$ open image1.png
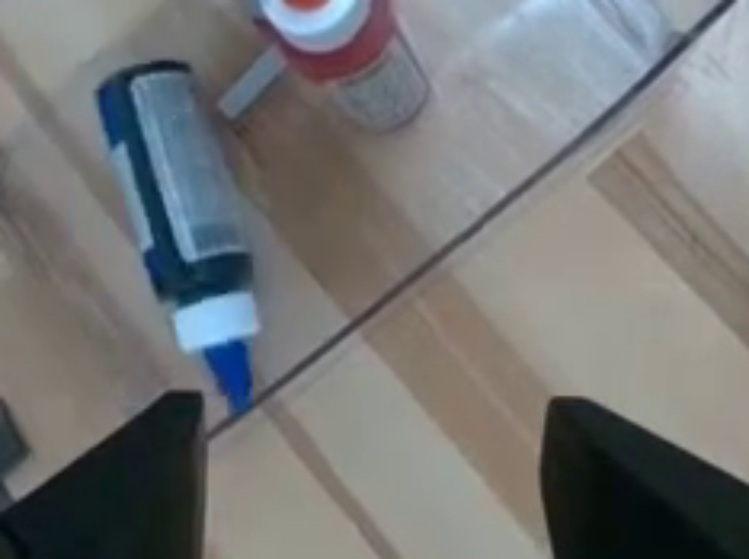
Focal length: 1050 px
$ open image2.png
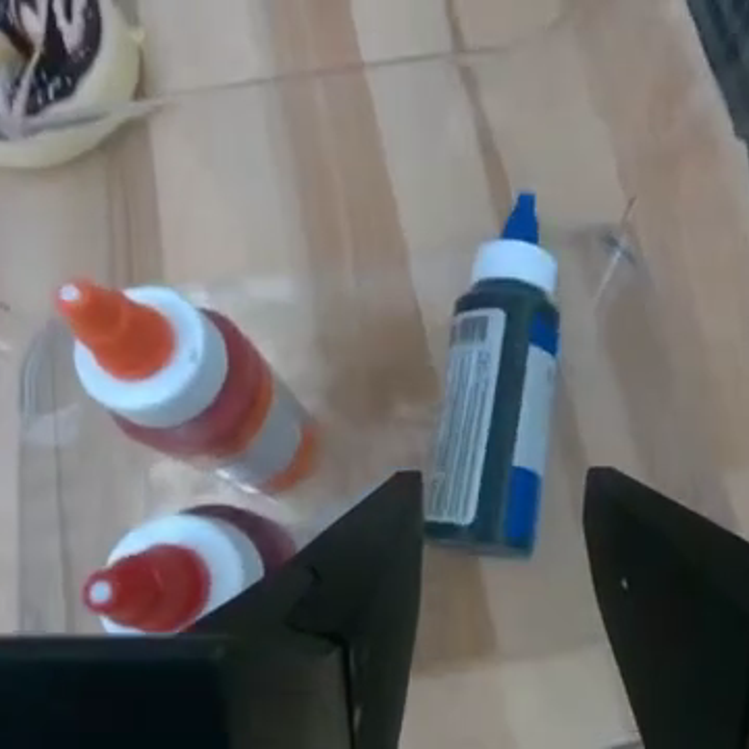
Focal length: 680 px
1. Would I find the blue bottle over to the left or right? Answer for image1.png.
left
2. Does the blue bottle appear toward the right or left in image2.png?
right
